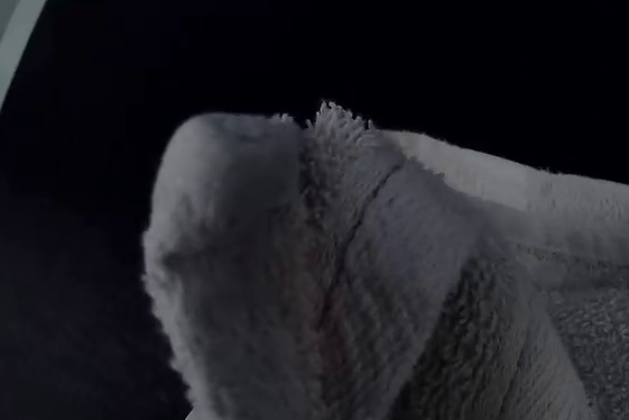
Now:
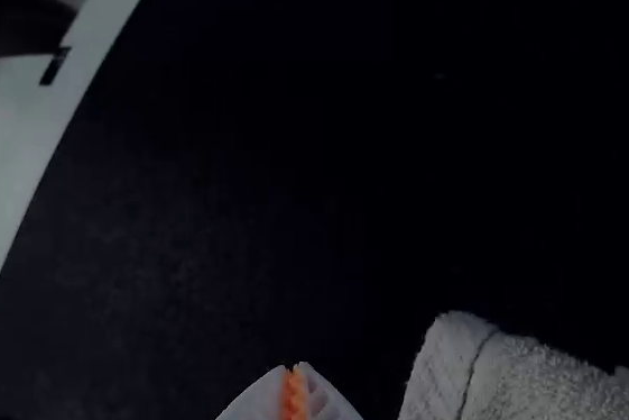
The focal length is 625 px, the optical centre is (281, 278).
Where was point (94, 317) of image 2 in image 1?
[0, 315]
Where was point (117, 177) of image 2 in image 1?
[6, 212]
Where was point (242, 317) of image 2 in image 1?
[80, 273]
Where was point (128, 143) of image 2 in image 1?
[11, 185]
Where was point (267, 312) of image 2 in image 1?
[93, 264]
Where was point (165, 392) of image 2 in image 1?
[43, 346]
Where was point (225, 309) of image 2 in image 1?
[71, 273]
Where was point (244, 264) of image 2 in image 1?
[79, 238]
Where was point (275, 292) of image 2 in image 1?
[96, 249]
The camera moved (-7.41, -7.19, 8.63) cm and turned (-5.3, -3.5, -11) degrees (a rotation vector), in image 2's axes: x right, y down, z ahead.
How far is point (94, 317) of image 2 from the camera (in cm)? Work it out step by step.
Same point in image 1: (0, 315)
Lens distortion: too large to triangulate
Depth ≈ 34.3 cm
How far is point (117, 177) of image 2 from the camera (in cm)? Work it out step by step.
Same point in image 1: (6, 212)
Lens distortion: too large to triangulate
Depth ≈ 37.1 cm
